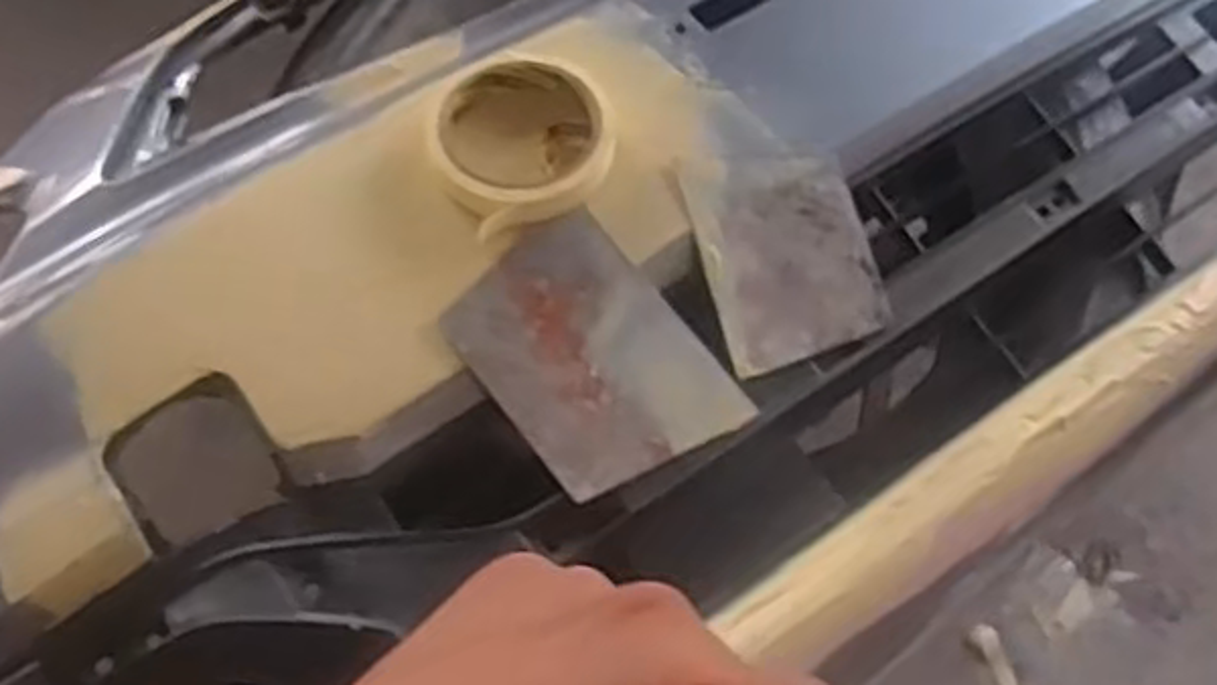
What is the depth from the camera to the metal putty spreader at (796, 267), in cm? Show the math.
Opposite edges: (737, 157), (803, 360)
Actual size across the view ≈ 11.0 cm
Size in the image = sqrt((803 - 737)^2 + (360 - 157)^2) = 213 px
Focal length ≈ 1260 px
Distance from the camera = focal length * actual size / size in the image = 1260 * 11.0 / 213 = 65.1 cm
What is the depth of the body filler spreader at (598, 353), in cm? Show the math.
Opposite edges: (524, 230), (699, 446)
Actual size across the view ≈ 13.5 cm
Size in the image = sqrt((699 - 524)^2 + (446 - 230)^2) = 278 px
Distance from the camera = focal length * actual size / size in the image = 1260 * 13.5 / 278 = 61.2 cm
